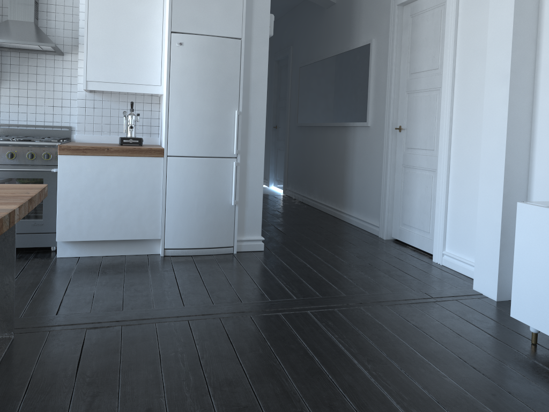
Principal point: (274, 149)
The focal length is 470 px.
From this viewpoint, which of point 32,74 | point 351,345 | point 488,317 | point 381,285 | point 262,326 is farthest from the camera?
point 32,74

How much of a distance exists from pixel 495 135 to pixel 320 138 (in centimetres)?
351

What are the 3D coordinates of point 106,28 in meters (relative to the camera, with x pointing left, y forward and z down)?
(1.40, 3.93, -1.01)

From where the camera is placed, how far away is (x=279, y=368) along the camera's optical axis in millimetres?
2096

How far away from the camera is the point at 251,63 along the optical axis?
13.3 feet

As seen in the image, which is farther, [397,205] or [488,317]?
[397,205]

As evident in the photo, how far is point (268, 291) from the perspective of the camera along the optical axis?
3.11 m

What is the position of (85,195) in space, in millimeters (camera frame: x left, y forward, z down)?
(1460, 3648, 354)

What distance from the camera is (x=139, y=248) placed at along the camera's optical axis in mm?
3850

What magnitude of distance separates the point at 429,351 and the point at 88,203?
8.65 feet

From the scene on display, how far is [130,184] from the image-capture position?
12.3ft

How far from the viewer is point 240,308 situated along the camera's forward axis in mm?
2765

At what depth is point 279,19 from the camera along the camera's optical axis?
8.56 metres

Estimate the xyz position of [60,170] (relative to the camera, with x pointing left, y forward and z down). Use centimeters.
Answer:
(162, 359, 16)

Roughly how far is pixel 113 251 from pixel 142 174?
67cm

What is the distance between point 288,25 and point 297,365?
6704mm

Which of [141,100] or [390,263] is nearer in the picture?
[390,263]

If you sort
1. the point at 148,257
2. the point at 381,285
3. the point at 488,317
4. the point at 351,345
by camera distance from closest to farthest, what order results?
the point at 351,345 → the point at 488,317 → the point at 381,285 → the point at 148,257

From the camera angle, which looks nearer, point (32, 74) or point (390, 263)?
point (390, 263)

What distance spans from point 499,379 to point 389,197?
275 centimetres

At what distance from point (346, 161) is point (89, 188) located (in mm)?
3116

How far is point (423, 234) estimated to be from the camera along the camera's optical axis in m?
4.31

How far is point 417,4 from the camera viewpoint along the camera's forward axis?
448 cm
